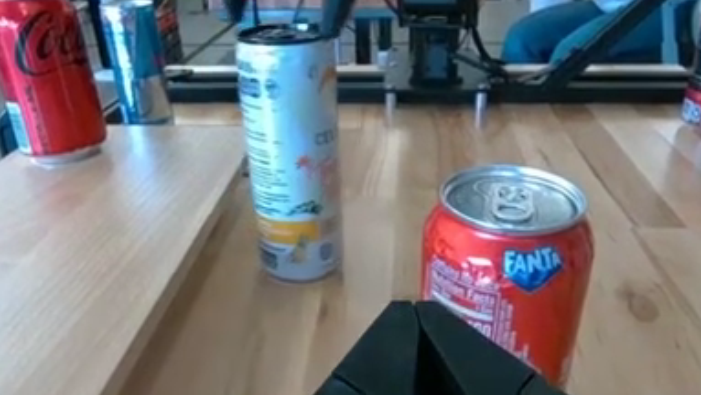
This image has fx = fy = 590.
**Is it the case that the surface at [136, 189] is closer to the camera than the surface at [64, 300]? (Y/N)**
N

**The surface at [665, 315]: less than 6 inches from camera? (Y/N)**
N

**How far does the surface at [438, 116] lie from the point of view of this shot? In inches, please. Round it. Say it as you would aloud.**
Twenty-seven inches

